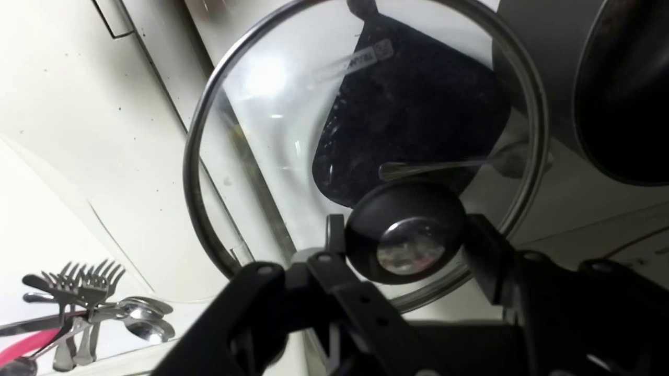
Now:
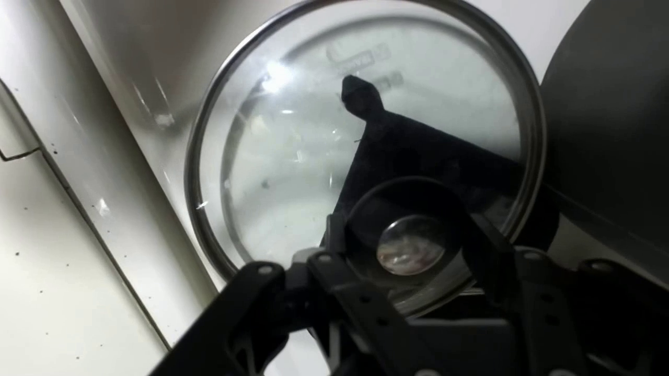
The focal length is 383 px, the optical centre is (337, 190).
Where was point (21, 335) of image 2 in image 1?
[120, 169]
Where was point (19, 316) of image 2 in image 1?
[119, 155]
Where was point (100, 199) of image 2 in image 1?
[174, 73]
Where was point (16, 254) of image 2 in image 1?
[119, 109]
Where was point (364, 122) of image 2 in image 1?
[362, 22]
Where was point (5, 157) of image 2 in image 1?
[114, 36]
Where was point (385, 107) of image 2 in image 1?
[379, 11]
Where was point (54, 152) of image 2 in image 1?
[143, 35]
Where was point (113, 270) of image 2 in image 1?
[181, 127]
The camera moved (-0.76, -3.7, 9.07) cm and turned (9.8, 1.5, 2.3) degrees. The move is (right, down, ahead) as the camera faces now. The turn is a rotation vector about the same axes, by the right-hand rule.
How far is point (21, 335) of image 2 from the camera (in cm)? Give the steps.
Match in image 1: (120, 169)
Lens distortion: small
Without the rotation = (120, 169) rotated by (-9.8, -1.5, -2.3) degrees = (106, 244)
Disparity in y = 244 - 335 = -91 px
Pixels from centre = 244 - 190 = 54 px
Depth = (focal length * move down - pixels from centre * move ahead) / disparity = (383 * (-3.7) - 54 * 9.07) / (-91) = (-1417.1 - 489.78) / (-91) = -1906.88 / (-91) = 21.0 cm
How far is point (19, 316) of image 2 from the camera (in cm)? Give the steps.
Match in image 1: (119, 155)
Lens distortion: small
Without the rotation = (119, 155) rotated by (-9.8, -1.5, -2.3) degrees = (105, 230)
Disparity in x = 105 - 19 = 86 px
Pixels from centre = 105 - 337 = -232 px
Depth = (focal length * move right - pixels from centre * move ahead) / disparity = (383 * (-0.76) - (-232) * 9.07) / 86 = (-291.08 - (-2104.24)) / 86 = 1813.16 / 86 = 21.1 cm
